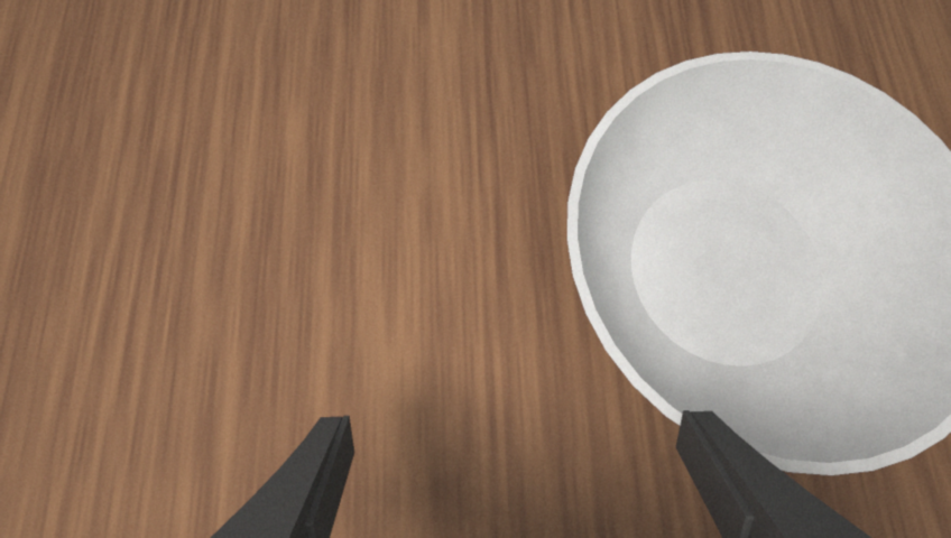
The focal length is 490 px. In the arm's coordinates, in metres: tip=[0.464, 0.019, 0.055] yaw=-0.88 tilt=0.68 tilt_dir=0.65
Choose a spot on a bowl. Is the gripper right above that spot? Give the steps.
Bowl: at (773, 258)
Where the gripper would land if lowered straight down: (502, 424)
Error right in the image: about 0.100 m
Error up in the image: about 0.057 m
Image right, in the arm's axes = (cos(yaw), sin(yaw)) = (cos(-0.88), sin(-0.88)) = (0.637, -0.771)
Image up, in the arm's axes = (-sin(yaw), cos(yaw)) = (0.771, 0.637)
Move = error right * image right + error up * image up = 0.100 * (0.637, -0.771) + 0.057 * (0.771, 0.637) = (0.108, -0.041) m
New position = tip + move = (0.464, 0.019) + (0.108, -0.041) = (0.572, -0.022) m
Distance to move = sqrt(0.108^2 + (-0.041)^2) = 0.116 m
Lined up (within 0.02 m)? 0.116 >= 0.02, so no
